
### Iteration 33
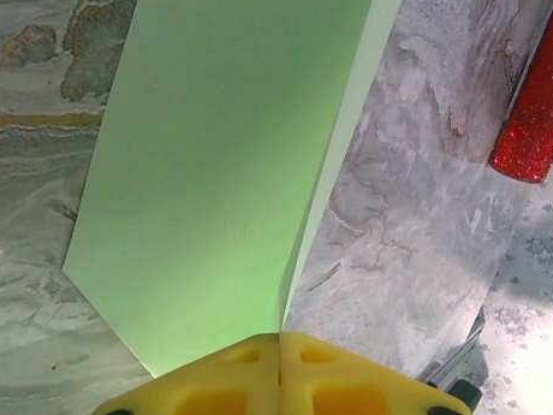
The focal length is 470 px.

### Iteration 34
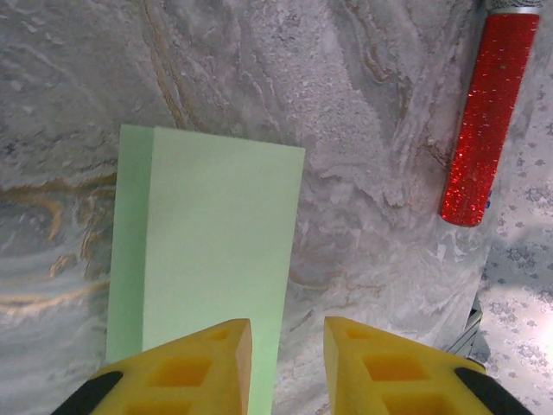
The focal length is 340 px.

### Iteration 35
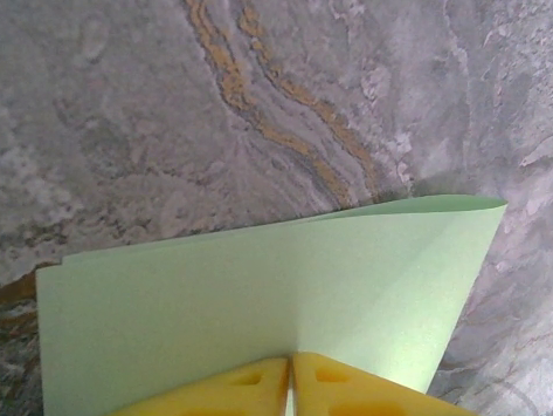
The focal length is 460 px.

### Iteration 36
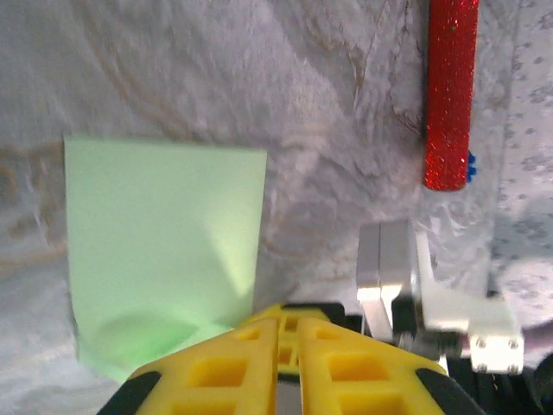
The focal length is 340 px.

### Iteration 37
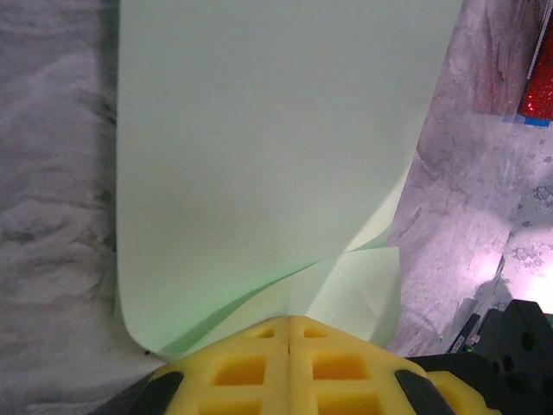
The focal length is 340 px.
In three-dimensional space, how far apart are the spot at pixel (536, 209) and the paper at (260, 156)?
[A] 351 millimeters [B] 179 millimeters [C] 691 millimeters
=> C
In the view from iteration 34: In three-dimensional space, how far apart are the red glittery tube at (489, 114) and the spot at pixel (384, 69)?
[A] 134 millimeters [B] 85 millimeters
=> A
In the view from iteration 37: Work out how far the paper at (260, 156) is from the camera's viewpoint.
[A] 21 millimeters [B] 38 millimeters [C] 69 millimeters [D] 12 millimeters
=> C
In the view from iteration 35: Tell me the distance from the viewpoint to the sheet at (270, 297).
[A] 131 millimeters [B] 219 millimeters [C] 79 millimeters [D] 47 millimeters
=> C
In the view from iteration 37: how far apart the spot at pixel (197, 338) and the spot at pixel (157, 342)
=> 10 millimeters.
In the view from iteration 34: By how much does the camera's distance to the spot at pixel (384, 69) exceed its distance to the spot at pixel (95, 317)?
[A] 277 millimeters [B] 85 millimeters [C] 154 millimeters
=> B
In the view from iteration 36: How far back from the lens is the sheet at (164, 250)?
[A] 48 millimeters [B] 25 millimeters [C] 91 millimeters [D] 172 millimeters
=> D
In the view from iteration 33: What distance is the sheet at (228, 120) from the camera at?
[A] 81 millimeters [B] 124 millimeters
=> B
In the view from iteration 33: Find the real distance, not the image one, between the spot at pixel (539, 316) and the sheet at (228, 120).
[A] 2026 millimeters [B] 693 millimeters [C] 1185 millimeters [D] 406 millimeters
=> B
